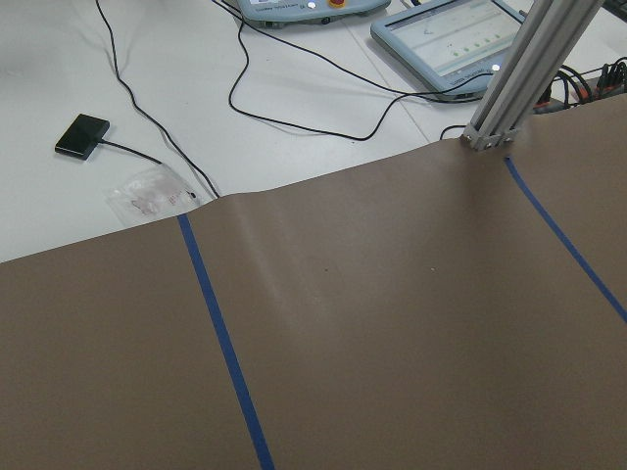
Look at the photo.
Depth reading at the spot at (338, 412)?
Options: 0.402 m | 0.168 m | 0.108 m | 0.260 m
0.402 m
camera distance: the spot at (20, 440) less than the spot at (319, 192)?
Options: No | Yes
Yes
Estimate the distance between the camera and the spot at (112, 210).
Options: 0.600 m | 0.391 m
0.600 m
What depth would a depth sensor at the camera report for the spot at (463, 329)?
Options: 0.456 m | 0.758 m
0.456 m
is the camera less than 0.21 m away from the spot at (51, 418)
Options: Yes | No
No
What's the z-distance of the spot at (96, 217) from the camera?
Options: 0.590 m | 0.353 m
0.590 m
